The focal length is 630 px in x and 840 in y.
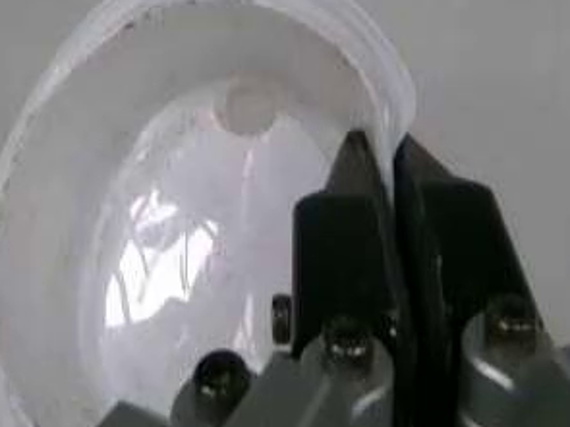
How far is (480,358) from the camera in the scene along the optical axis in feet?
0.297

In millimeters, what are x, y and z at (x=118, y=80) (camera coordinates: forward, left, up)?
(168, 44, 27)

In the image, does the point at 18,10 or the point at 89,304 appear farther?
the point at 18,10

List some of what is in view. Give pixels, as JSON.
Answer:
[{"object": "clear plastic lid", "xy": [165, 223]}]

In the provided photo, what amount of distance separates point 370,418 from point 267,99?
0.097 metres

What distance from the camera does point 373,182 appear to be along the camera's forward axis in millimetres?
126

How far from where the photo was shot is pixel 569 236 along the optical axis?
209 millimetres

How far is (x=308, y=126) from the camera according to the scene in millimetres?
169

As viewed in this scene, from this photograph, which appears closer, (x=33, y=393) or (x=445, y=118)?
(x=33, y=393)

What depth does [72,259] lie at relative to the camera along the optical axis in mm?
167

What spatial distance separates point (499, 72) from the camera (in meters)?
0.247

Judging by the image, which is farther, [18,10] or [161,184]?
[18,10]

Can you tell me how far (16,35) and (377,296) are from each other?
11.28 inches

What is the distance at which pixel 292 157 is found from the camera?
0.168 m

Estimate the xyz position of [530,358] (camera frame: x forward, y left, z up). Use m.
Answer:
(0.089, -0.035, -0.015)

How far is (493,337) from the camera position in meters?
0.092

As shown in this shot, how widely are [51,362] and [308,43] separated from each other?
0.088m

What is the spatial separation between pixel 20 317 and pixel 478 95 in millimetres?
175
